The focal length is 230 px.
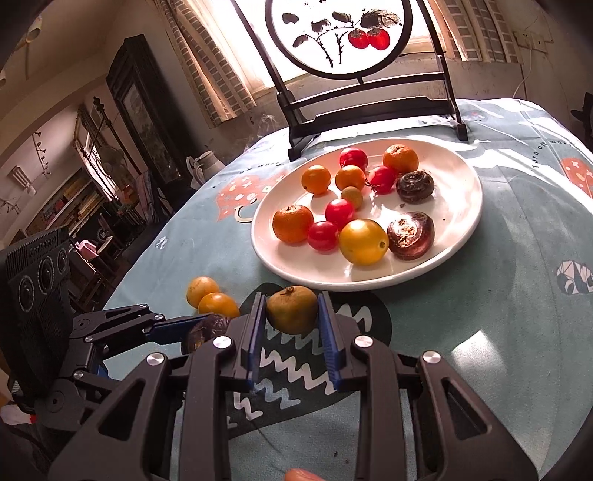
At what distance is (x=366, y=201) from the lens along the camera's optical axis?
0.821ft

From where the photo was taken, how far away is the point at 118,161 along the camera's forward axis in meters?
1.685

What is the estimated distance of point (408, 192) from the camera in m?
0.208

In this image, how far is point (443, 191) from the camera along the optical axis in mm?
203

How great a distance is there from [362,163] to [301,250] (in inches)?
5.83

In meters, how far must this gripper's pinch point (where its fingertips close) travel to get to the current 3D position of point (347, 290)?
0.039

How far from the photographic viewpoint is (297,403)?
0.131m

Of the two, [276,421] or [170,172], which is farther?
[170,172]

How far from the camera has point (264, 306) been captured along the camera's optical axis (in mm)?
111

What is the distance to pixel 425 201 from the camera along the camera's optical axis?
208 millimetres

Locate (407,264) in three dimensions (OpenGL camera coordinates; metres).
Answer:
(0.090, -0.018, -0.163)

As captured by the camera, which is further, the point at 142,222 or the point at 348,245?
the point at 142,222

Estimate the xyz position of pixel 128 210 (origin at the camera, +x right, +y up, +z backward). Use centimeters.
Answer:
(-221.2, 41.6, -244.1)

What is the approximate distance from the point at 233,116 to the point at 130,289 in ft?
3.360

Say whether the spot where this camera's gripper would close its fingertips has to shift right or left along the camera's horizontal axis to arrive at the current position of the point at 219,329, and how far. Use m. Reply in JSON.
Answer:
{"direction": "left", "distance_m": 0.046}

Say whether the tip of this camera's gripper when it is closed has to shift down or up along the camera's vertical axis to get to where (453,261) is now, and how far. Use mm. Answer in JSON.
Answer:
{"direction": "up", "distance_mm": 20}

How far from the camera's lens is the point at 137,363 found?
211 millimetres

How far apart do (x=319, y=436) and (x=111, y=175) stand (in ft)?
9.455

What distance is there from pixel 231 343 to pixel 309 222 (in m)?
0.168

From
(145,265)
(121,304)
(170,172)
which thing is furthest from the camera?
(170,172)

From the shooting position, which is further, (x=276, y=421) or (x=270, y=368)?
(x=270, y=368)

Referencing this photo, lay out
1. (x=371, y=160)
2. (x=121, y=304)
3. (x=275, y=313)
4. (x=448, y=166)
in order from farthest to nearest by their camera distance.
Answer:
(x=121, y=304) → (x=371, y=160) → (x=448, y=166) → (x=275, y=313)

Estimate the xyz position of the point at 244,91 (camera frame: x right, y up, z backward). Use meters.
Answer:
(-0.258, 0.783, -0.980)

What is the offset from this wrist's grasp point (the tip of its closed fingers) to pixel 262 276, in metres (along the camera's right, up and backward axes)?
(-0.034, 0.000, -0.107)

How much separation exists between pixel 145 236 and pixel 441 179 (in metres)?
2.085

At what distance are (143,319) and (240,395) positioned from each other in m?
0.096

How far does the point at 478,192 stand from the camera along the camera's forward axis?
14.8 centimetres
